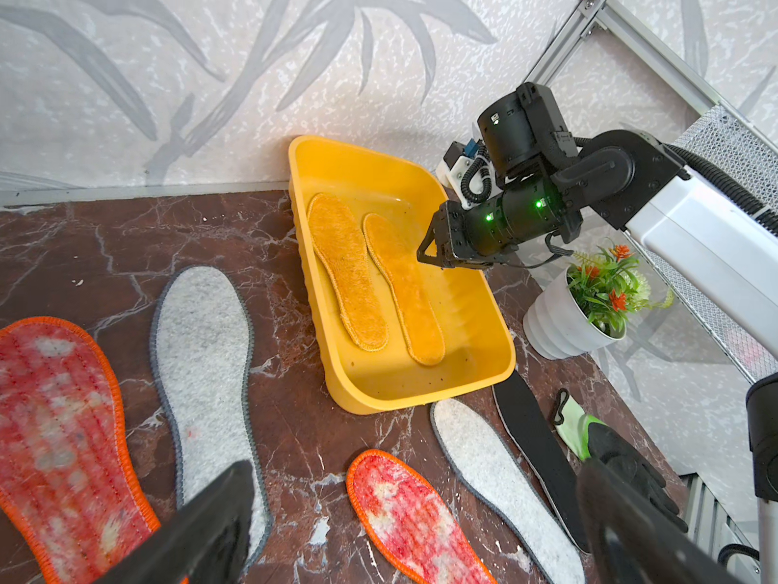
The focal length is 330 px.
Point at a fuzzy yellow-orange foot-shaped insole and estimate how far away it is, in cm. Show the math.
Position in the image: (392, 255)
Opposite edges: (376, 213), (435, 364)
Apparent span = √((435 - 376)² + (364 - 213)²) = 162 px
Actual span ≈ 23.7 cm
Depth = focal length · actual span / apparent span = 330 · 23.7 / 162 = 48.3 cm
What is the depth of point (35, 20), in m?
0.247
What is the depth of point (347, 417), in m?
0.346
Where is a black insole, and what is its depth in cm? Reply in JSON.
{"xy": [520, 411], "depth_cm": 46.9}
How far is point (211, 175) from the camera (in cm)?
42.7
